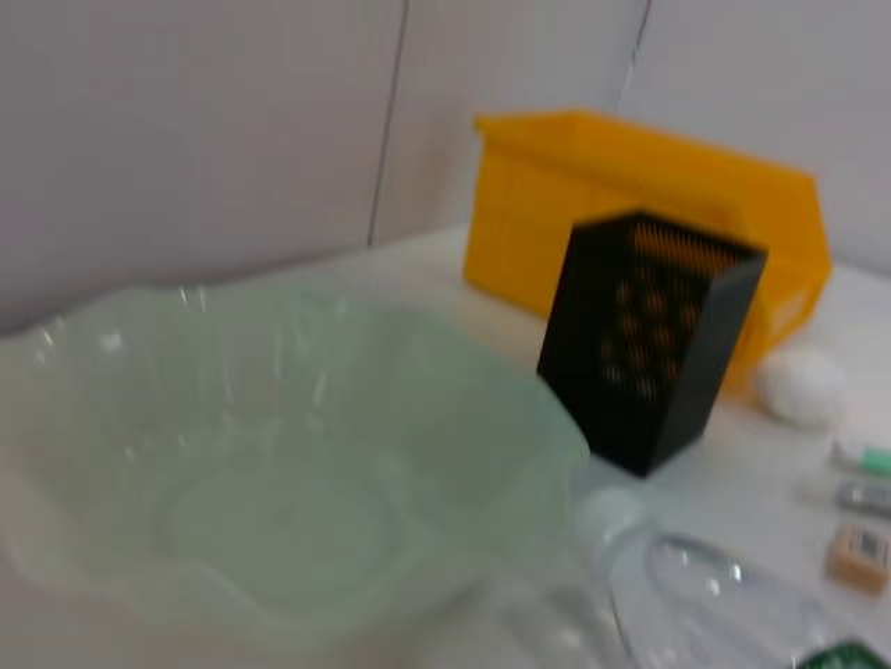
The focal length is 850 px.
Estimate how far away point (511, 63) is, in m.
0.71
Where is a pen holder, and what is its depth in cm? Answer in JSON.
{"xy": [655, 291], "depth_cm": 38.0}
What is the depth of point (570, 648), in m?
0.30
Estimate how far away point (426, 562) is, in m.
0.33
